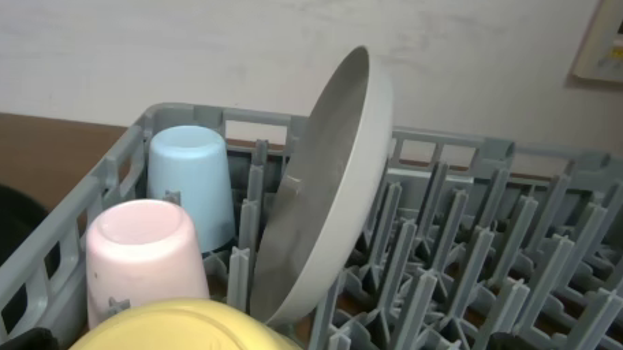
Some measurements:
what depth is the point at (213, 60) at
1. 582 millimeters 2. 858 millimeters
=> 1
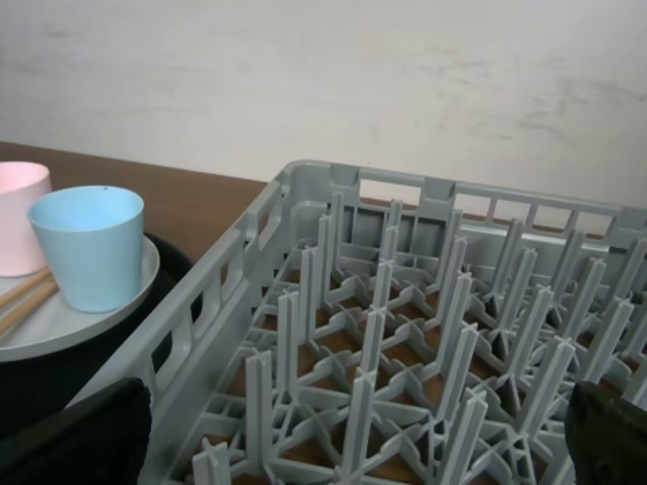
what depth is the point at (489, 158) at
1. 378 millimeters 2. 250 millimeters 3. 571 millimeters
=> 3
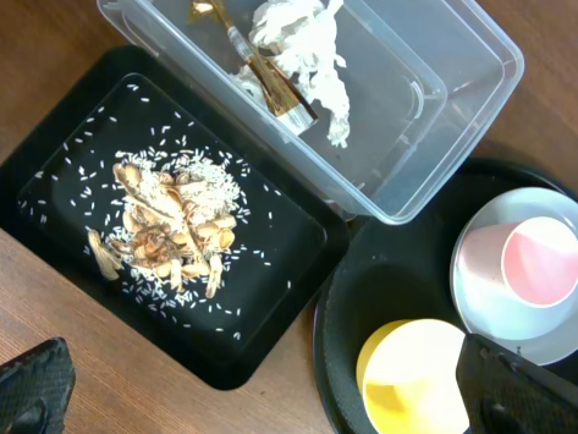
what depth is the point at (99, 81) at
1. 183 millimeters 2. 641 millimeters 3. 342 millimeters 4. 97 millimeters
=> 3
